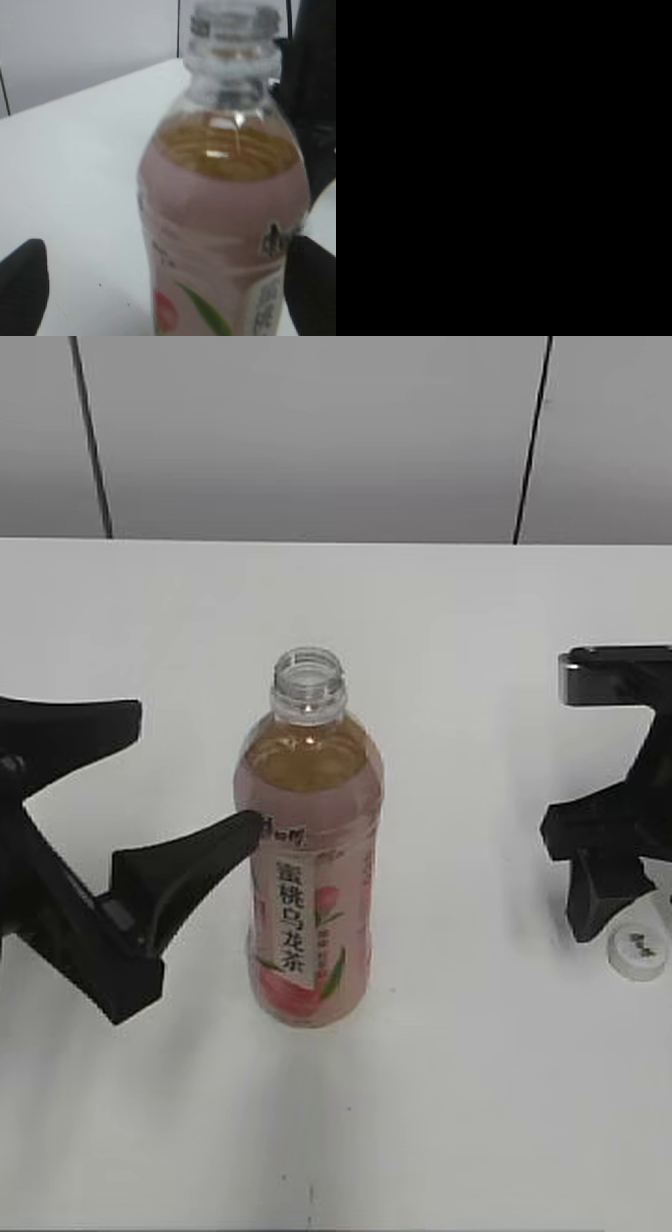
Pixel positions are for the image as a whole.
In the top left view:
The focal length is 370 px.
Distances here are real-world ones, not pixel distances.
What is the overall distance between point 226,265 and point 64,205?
27.0 centimetres

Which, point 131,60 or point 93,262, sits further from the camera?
point 131,60

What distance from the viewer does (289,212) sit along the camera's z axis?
11.4 centimetres

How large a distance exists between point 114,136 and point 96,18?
1.020 feet

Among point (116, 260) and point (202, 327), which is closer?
point (202, 327)

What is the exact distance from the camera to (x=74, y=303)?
268mm

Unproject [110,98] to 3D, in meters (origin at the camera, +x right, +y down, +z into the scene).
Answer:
(-0.096, -0.116, 0.613)

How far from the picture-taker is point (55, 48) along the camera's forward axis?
2.104 feet

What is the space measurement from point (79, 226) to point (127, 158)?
0.408 feet

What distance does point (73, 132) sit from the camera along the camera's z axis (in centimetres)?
50.0

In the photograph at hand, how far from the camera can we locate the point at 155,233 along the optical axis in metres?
0.130

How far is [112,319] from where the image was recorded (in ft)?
0.846

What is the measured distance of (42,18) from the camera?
60.4 cm

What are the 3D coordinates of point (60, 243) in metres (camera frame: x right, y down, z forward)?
(-0.092, 0.064, 0.319)

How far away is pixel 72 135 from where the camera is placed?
0.493 metres

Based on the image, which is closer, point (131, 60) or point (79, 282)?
point (79, 282)

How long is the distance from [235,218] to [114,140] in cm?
38.5
